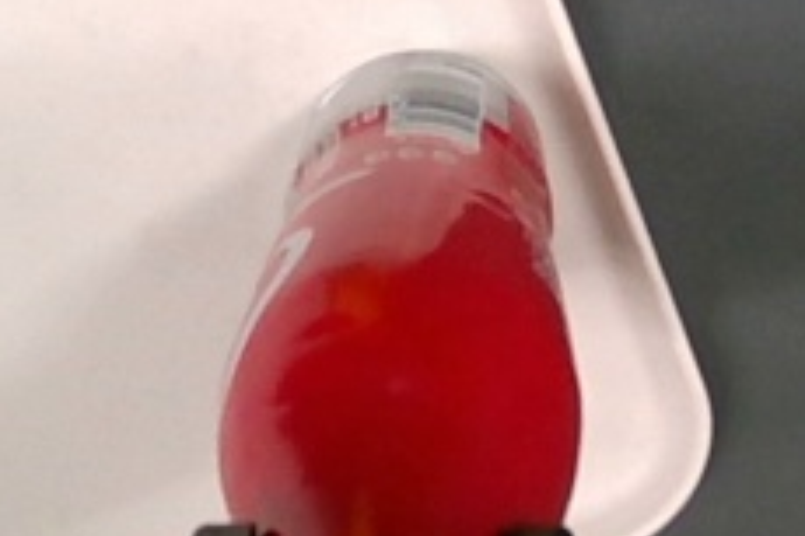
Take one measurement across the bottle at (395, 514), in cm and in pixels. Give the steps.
Real size ≈ 4.0 cm
Endpoints: (232, 513), (560, 516)
Size in pixels = √((560 - 232)² + (516 - 513)²) = 328 px
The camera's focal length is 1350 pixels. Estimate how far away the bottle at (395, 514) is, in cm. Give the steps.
Depth = focal length × real size / size in pixels = 1350 × 4.0 / 328 = 16.5 cm
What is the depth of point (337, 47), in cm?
28.0
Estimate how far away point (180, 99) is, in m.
0.283
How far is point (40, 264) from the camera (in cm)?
29.3
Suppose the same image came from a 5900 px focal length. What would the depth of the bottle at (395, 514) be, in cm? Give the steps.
Depth = focal length × real size / size in pixels = 5900 × 4.0 / 328 = 72.0 cm
